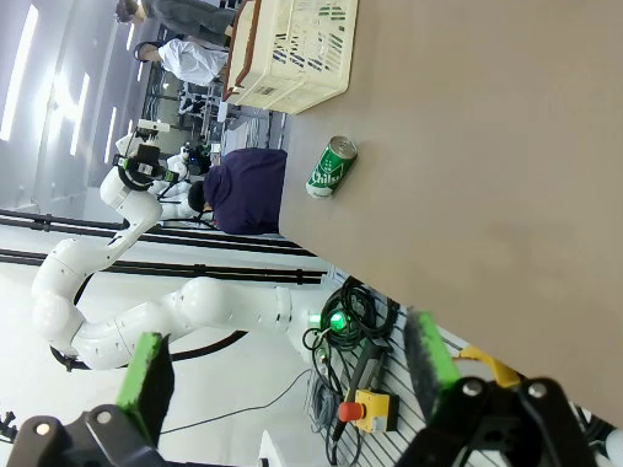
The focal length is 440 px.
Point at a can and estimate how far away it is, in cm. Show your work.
Position in the image: (329, 166)
Endpoints: (319, 161), (345, 176)
Span in the image = √((345 - 319)² + (176 - 161)²) = 30 px
True span ≈ 5.4 cm
Distance from the camera = focal length · true span / span in the image = 440 · 5.4 / 30 = 79.2 cm
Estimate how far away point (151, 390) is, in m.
0.115
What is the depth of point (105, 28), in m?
3.890
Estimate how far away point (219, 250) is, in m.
1.865
